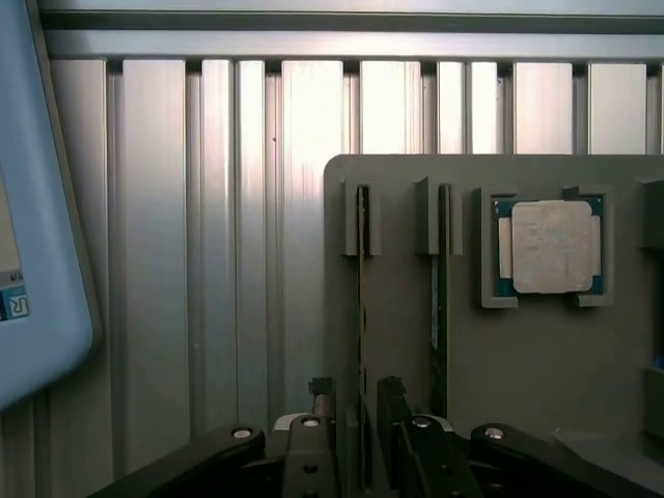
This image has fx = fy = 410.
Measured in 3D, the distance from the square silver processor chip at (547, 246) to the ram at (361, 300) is 9 cm.
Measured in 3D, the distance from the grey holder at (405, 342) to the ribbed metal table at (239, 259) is 9 cm.
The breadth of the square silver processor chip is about 4 cm.
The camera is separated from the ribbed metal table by 21 cm.
